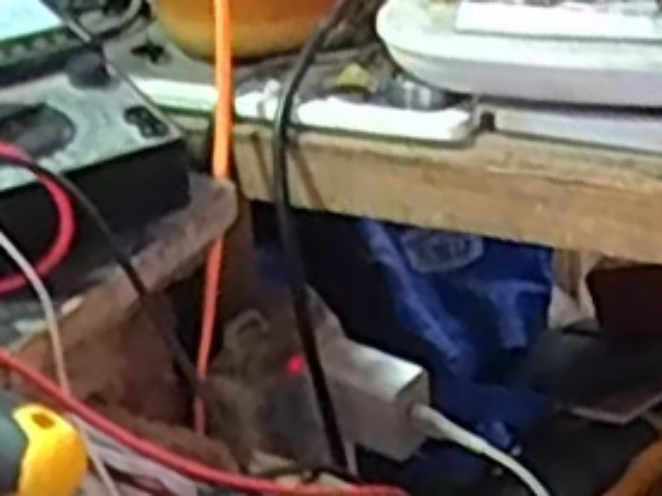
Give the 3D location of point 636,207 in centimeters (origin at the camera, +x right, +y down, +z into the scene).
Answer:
(11.3, -1.5, 50.9)

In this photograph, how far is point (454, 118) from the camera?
55.1 centimetres

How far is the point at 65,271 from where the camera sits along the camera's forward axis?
494mm

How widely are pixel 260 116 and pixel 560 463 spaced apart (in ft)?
1.258

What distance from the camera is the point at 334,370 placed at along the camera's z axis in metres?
0.630

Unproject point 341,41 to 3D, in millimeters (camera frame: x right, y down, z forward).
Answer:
(5, -92, 623)

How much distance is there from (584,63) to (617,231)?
0.064m

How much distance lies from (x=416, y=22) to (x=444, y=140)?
0.048 metres

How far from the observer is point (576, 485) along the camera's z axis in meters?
0.861

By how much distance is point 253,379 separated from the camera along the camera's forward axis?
0.630 meters

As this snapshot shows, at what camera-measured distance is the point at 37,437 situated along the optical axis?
0.386m

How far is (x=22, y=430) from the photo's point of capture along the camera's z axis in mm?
386

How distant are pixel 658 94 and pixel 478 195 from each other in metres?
0.079

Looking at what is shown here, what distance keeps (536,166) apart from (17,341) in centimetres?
19.9

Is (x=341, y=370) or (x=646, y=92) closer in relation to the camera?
(x=646, y=92)

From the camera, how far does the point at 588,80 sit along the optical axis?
520 millimetres

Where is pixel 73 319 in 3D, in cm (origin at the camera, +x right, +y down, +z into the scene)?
(-8.9, 2.5, 49.8)

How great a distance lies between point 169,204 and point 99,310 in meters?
0.046

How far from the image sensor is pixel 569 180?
0.520 meters
